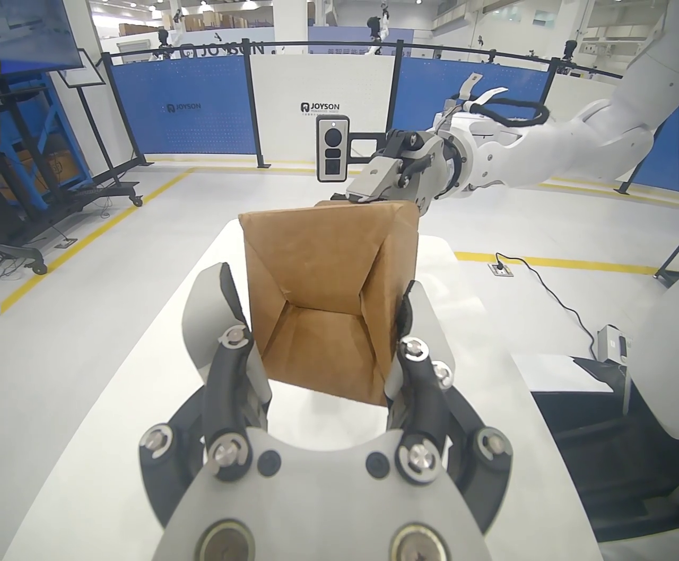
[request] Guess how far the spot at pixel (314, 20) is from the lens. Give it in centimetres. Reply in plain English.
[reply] The spot at pixel (314, 20) has a depth from the camera of 337.6 centimetres.
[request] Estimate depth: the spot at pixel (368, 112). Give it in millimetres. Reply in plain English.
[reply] The range from the camera to the spot at pixel (368, 112) is 2530 millimetres.
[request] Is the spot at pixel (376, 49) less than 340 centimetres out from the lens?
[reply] yes
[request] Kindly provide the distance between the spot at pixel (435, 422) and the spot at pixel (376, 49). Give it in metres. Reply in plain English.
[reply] Taking depth into account, the spot at pixel (435, 422) and the spot at pixel (376, 49) are 3.139 metres apart.
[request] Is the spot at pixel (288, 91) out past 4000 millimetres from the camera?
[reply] no
